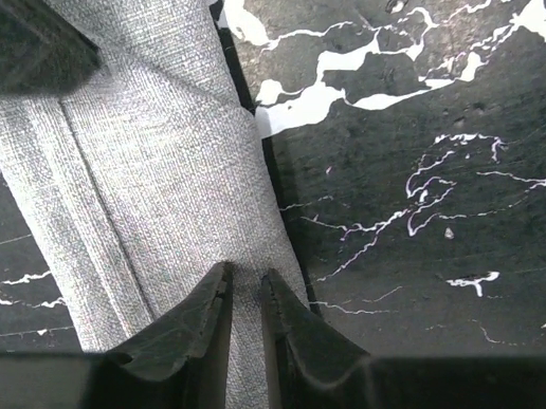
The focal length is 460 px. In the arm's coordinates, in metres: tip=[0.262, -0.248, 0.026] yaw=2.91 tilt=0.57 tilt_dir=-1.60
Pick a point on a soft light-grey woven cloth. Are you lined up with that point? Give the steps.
Soft light-grey woven cloth: pixel (130, 157)
Spot straight below the gripper: (247, 265)
Gap right in the picture ≈ -0.038 m
Gap up in the picture ≈ 0.036 m
Picture right, in the arm's axes = (cos(yaw), sin(yaw)) = (cos(2.91), sin(2.91)) = (-0.973, 0.230)
Picture up, in the arm's axes = (-sin(yaw), cos(yaw)) = (-0.230, -0.973)
Move = gap right × picture right + gap up × picture up = -0.038 × (-0.973, 0.230) + 0.036 × (-0.230, -0.973) = (0.029, -0.044) m
Goal = tip + move = (0.262, -0.248) + (0.029, -0.044) = (0.291, -0.292) m
Distance to move = √(0.029² + (-0.044)²) = 0.053 m
Lined up (within 0.02 m)? 0.053 ≥ 0.02, so no
